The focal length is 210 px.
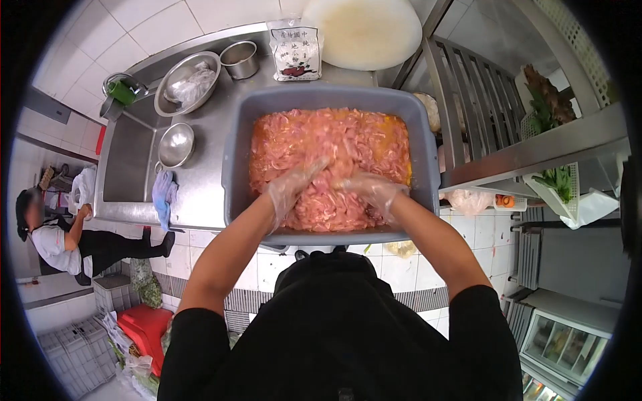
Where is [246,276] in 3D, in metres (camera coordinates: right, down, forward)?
(-0.570, 0.518, 1.415)

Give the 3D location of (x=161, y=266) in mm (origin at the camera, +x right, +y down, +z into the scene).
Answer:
(-1445, 529, 1384)

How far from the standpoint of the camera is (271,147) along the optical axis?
525 millimetres

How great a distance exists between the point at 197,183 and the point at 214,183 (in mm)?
74

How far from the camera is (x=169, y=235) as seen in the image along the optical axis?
137.3 centimetres

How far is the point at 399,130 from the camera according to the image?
1.743 feet

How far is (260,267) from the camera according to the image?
1.406 meters

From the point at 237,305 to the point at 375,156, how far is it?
1.496 m

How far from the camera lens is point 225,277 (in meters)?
0.306

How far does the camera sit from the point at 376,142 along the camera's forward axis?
0.528m

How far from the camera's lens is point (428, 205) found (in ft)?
1.513

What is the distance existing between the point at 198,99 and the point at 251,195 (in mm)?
398

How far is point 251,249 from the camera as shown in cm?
35.8

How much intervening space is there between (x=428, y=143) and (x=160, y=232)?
76.42 inches

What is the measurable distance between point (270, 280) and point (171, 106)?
124.7 centimetres

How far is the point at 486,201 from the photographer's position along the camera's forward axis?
1.971ft

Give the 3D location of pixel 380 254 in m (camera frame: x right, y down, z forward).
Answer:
(0.424, 0.347, 1.434)
